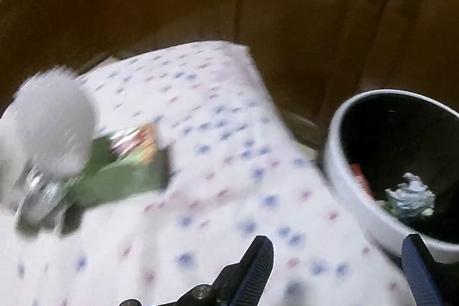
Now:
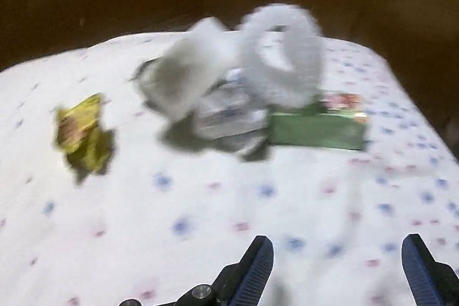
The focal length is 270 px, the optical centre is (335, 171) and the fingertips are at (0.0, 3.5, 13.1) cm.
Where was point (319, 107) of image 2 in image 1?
[110, 156]
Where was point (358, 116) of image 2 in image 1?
[147, 152]
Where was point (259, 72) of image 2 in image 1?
[38, 149]
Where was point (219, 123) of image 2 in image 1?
[31, 208]
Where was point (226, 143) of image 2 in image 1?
[49, 221]
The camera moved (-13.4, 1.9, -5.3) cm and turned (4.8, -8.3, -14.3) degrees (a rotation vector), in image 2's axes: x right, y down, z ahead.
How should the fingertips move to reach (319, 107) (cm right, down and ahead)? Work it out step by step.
Same point in image 1: (110, 156)
Lens distortion: too large to triangulate
Depth ≈ 23.6 cm
Right of the camera = (x − centre x) × depth / focal length = (319 − 335) × 23.6 / 270 = -1.4 cm
Down from the camera = (y − centre y) × depth / focal length = (107 − 171) × 23.6 / 270 = -5.6 cm
From the fingertips = (right, down, depth) − fingertips = (-1.4, -5.6, 23.6) − (0.0, 3.5, 13.1) = (-1.4, -9.1, 10.5) cm
Between the fingers? no
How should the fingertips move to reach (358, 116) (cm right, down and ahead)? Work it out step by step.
Same point in image 1: (147, 152)
Lens distortion: too large to triangulate
Depth ≈ 24.0 cm
Right of the camera = (x − centre x) × depth / focal length = (358 − 335) × 24.0 / 270 = 2.0 cm
Down from the camera = (y − centre y) × depth / focal length = (116 − 171) × 24.0 / 270 = -4.9 cm
From the fingertips = (right, down, depth) − fingertips = (2.0, -4.9, 24.0) − (0.0, 3.5, 13.1) = (2.0, -8.4, 10.9) cm
Between the fingers? no
